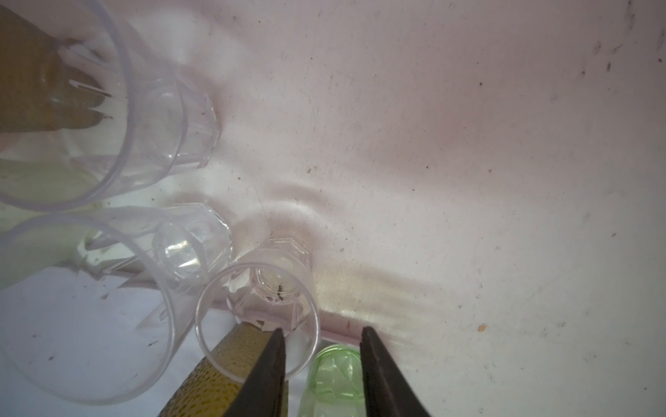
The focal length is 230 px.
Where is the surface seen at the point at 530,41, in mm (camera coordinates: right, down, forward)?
(141, -103, 155)

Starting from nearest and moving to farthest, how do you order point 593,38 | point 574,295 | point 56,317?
point 56,317 < point 593,38 < point 574,295

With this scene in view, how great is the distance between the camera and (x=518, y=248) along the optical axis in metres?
0.179

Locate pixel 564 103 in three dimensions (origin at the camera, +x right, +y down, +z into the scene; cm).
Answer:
(16.9, -6.7, 16.1)

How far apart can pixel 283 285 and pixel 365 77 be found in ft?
0.519

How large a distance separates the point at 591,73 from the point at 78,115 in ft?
1.136

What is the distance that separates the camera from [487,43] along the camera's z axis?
15.6 centimetres

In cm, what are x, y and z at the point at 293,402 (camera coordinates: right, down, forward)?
(-2.2, 16.3, 20.9)

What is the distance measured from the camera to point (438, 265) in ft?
0.600

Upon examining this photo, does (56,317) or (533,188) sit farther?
(533,188)

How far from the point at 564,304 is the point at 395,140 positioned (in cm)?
18.3

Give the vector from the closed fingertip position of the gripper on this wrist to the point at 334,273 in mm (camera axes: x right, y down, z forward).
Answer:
(13, -2, 92)

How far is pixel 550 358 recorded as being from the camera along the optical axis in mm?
195

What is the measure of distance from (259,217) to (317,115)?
0.083m

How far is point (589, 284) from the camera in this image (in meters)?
0.182

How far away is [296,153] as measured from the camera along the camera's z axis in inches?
6.71

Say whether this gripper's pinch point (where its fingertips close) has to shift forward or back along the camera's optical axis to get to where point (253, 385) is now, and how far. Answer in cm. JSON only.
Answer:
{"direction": "back", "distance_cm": 2.8}

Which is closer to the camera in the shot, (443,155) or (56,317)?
(56,317)

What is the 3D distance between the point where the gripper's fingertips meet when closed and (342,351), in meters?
0.113

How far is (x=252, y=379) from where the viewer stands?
0.068 metres

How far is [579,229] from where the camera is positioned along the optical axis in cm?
17.5

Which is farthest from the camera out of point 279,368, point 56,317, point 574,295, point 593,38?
point 574,295

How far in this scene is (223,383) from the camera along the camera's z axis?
124mm

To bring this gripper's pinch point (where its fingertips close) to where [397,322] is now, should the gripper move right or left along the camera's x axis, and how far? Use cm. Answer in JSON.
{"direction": "right", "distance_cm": 6.6}

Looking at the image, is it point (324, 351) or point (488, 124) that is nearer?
point (488, 124)

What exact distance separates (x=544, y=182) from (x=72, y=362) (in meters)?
0.304

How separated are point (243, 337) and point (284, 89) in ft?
0.541
